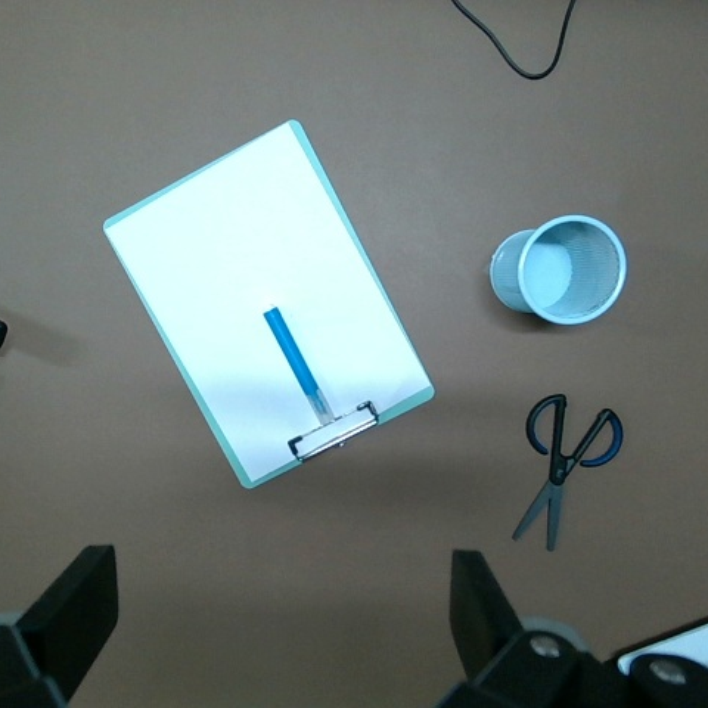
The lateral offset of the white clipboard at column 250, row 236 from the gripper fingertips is 0.061 metres to the left.
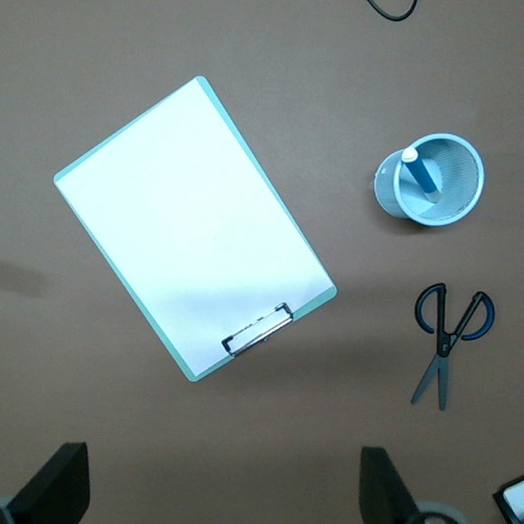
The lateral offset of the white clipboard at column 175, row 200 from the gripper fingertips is 0.087 metres to the left.
